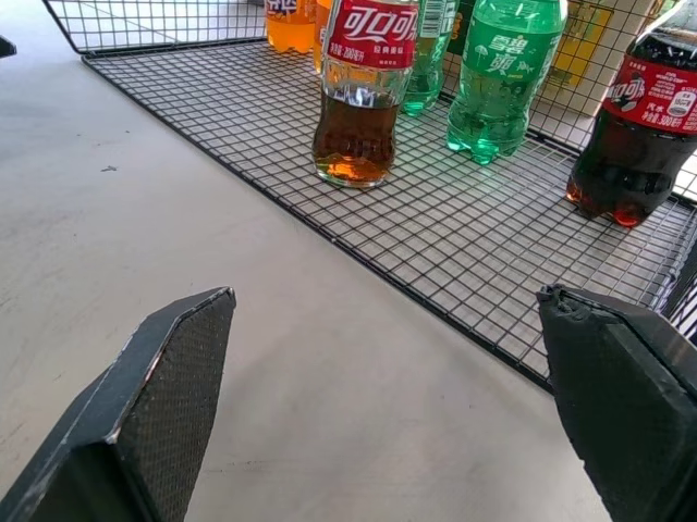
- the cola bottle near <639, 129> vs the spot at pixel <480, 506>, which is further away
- That's the cola bottle near <639, 129>.
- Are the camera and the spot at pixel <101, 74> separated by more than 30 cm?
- Yes
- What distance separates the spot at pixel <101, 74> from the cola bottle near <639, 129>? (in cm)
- Around 41.3 cm, point to point.
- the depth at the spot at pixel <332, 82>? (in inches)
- Looks like 9.9 in.
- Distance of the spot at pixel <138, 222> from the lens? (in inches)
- 8.8 in, roughly.
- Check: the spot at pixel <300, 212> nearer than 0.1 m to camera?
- No
